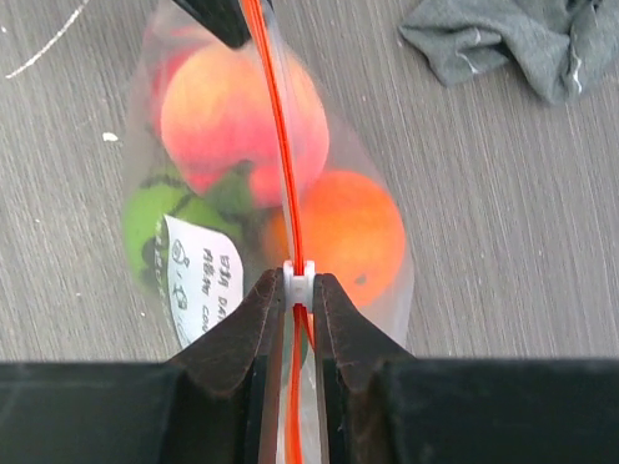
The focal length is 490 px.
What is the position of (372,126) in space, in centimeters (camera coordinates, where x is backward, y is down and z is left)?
(-37.9, -8.2, -4.9)

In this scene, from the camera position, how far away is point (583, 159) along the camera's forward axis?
434 mm

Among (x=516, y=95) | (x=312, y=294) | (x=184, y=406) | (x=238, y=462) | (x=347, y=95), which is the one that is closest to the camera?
(x=184, y=406)

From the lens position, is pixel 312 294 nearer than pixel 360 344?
No

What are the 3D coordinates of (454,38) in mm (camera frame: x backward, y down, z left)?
(-356, -143, -107)

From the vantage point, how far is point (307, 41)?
0.36 meters

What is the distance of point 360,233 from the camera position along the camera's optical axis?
24.1 cm

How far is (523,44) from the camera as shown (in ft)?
1.18

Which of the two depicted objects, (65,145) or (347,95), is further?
(347,95)

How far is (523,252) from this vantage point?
0.42 metres

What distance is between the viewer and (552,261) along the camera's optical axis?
1.409 feet

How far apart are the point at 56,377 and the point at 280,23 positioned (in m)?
0.36

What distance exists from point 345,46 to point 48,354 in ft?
1.00

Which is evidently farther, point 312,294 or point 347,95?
point 347,95

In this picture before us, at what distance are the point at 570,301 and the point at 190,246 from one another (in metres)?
0.38

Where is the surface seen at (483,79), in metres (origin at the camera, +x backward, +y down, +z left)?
(-0.403, -0.127, -0.144)

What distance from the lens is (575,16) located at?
0.38m

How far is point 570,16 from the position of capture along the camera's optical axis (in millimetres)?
392

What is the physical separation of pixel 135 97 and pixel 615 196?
41.9 centimetres

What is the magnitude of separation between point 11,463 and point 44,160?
1.095 feet

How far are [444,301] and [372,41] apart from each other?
0.21 meters

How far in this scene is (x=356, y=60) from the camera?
0.37m

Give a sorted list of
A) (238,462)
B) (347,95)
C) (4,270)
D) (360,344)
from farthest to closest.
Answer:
(347,95) → (4,270) → (360,344) → (238,462)
